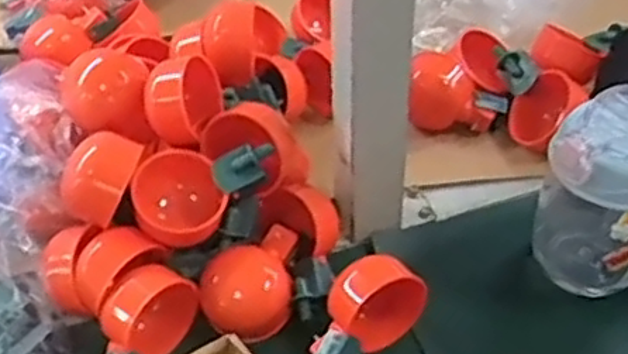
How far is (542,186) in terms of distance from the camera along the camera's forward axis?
2.179ft

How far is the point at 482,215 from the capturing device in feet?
2.14

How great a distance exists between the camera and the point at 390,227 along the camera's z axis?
63.2 cm

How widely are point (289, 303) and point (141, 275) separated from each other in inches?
3.97

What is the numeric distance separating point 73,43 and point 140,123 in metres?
0.20

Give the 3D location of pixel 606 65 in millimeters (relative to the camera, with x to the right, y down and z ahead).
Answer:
(246, -94, 718)

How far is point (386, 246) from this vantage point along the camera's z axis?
0.63 meters

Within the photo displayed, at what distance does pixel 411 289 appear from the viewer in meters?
0.55

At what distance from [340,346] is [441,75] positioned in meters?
0.26

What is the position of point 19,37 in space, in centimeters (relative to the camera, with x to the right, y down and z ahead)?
(-28.0, -13.2, 81.2)

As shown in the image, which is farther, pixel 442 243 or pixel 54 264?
pixel 442 243

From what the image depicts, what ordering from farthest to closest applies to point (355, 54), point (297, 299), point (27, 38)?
point (27, 38)
point (297, 299)
point (355, 54)

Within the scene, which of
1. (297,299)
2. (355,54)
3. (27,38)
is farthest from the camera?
(27,38)

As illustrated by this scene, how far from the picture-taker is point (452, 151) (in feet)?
2.29

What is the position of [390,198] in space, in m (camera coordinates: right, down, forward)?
(0.055, 0.015, 0.608)

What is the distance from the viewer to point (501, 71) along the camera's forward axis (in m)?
0.71

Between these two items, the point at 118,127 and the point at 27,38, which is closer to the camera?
the point at 118,127

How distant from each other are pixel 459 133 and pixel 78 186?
32.0cm

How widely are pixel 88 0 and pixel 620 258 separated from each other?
0.52m

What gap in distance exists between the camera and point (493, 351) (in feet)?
1.91

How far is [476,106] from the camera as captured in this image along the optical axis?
70.1 centimetres

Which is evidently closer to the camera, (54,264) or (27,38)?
(54,264)

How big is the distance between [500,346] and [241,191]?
0.688 feet
